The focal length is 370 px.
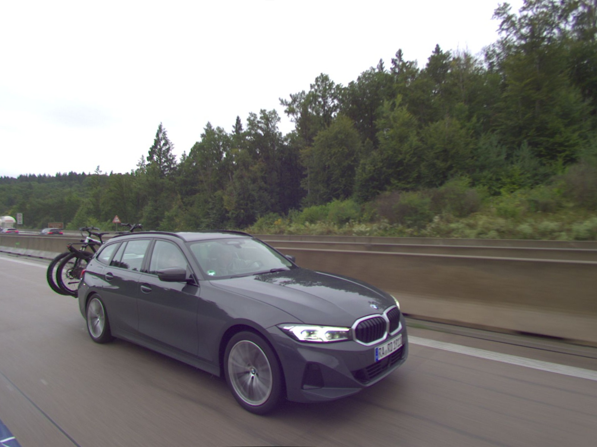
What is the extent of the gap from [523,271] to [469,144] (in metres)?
45.5

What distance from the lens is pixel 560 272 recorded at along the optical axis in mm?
5100

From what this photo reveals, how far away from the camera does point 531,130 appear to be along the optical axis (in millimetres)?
45843

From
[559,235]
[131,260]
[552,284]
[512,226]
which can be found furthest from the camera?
[512,226]

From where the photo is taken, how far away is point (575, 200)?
89.1 ft

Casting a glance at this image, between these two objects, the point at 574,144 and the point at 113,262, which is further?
the point at 574,144

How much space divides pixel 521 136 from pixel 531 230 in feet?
84.9

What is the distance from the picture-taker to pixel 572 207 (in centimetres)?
2578

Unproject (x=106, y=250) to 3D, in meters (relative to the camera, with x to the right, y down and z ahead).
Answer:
(-3.51, 0.48, 6.50)

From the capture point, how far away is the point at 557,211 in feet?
85.0

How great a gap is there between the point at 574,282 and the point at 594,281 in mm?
199

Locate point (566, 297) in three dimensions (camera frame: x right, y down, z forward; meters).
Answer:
(3.43, 0.93, 5.09)

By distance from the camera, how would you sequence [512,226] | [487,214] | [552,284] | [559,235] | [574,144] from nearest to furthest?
[552,284], [559,235], [512,226], [487,214], [574,144]

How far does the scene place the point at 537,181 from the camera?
39445mm

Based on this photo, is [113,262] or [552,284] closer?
[552,284]

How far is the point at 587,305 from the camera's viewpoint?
16.2 feet

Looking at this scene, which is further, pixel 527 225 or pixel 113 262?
pixel 527 225

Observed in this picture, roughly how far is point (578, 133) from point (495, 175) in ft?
34.0

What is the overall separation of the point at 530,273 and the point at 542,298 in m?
0.33

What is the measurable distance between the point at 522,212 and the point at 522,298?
25107mm

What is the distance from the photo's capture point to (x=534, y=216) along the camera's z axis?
25808 mm

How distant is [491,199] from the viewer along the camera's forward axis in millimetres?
37519

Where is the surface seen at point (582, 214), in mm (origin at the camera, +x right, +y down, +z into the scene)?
(17575, -528, 24633)
